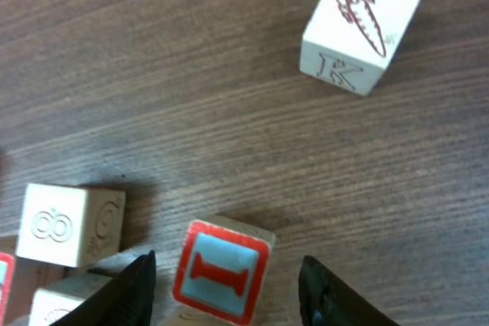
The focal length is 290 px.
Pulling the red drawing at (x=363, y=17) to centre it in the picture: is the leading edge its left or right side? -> left
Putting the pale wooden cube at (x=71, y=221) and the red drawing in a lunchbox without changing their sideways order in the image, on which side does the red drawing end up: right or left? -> right
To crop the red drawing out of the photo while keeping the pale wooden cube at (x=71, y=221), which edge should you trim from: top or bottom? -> top
